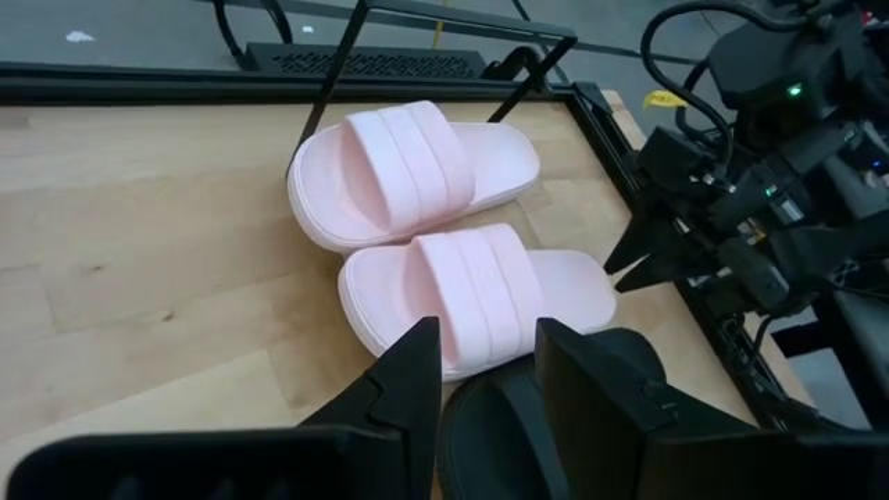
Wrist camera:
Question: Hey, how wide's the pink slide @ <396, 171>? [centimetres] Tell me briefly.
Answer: The pink slide @ <396, 171> is roughly 9.0 cm across.

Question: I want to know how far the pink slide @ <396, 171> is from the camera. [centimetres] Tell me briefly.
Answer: The camera is separated from the pink slide @ <396, 171> by 30.6 cm.

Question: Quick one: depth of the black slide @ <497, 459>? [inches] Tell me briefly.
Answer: Relative to the camera, the black slide @ <497, 459> sits at a depth of 11.1 in.

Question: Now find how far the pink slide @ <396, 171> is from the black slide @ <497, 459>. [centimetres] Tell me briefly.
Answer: The black slide @ <497, 459> and the pink slide @ <396, 171> sit about 19.8 cm from each other.

